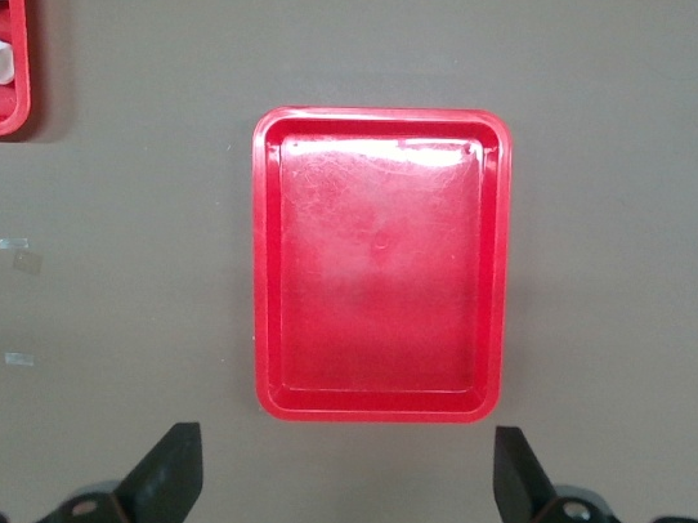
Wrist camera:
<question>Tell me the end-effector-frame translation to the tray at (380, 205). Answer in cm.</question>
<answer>0.9 centimetres to the right / 7.0 centimetres up / 38.9 centimetres forward.</answer>
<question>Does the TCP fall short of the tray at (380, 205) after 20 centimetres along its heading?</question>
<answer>Yes.</answer>
